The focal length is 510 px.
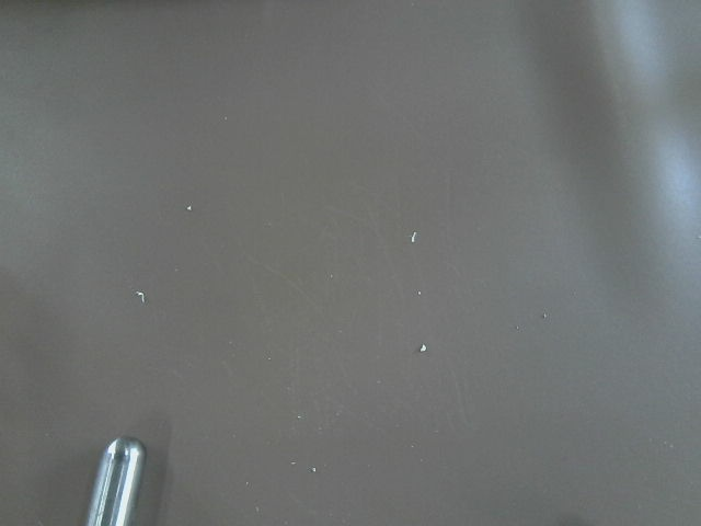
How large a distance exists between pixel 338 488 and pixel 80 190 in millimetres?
249

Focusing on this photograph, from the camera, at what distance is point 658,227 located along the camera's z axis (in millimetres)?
338

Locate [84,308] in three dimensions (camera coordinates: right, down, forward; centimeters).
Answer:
(-16.5, 2.6, 31.5)

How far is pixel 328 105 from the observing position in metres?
0.35

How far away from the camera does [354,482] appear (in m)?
0.30

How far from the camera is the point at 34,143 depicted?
0.34 meters

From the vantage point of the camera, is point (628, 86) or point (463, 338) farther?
point (628, 86)

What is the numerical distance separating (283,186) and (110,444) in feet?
0.61

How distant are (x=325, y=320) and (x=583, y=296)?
16.5 cm

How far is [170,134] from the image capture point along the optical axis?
0.34 metres

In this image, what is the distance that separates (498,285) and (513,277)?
0.43 inches

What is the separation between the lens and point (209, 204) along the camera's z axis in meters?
0.33

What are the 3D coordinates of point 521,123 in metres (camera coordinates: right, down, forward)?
(0.118, -0.099, 0.352)

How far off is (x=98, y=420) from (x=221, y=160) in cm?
17.8

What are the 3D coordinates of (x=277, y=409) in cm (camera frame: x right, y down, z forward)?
(-4.4, 8.6, 30.4)

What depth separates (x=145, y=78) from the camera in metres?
0.35

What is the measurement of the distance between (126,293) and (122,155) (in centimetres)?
9.4

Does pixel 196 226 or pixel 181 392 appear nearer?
pixel 181 392

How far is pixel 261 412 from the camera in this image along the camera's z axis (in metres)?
0.30

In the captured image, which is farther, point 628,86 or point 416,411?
point 628,86

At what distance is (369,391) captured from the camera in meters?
0.31
